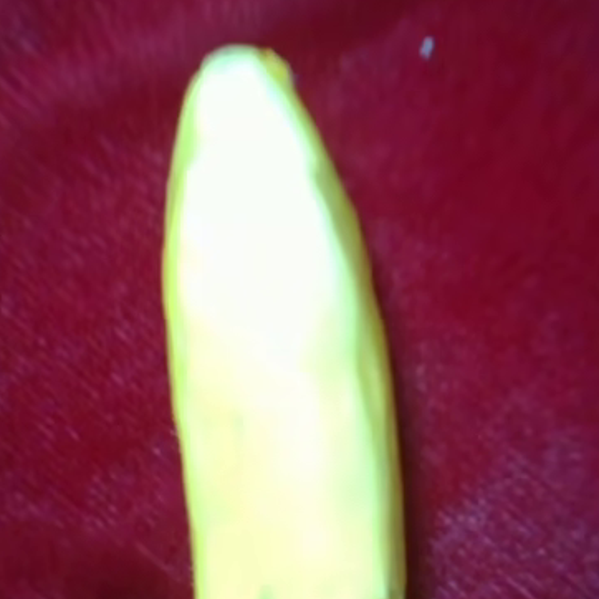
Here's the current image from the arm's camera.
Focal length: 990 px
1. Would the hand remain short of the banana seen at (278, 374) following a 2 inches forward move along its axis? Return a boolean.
False
